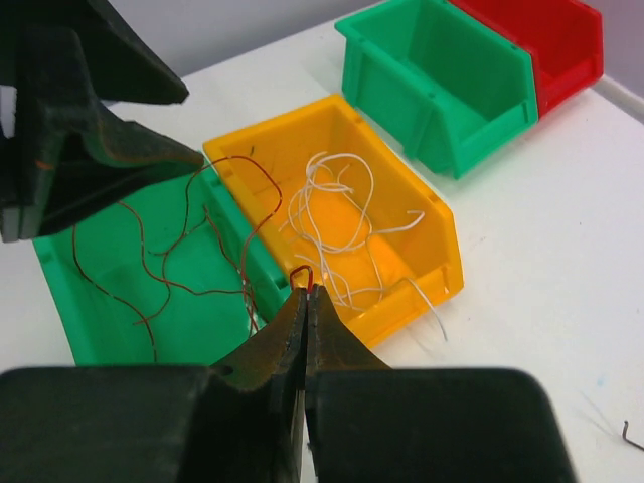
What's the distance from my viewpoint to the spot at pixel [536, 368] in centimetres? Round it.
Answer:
Maybe 30 cm.
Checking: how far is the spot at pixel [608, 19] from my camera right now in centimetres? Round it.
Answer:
Around 45 cm.
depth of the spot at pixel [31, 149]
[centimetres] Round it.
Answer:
Approximately 10 cm.
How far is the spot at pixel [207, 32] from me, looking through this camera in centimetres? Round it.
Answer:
Approximately 44 cm.
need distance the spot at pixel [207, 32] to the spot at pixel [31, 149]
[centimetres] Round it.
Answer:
Around 41 cm, point to point.
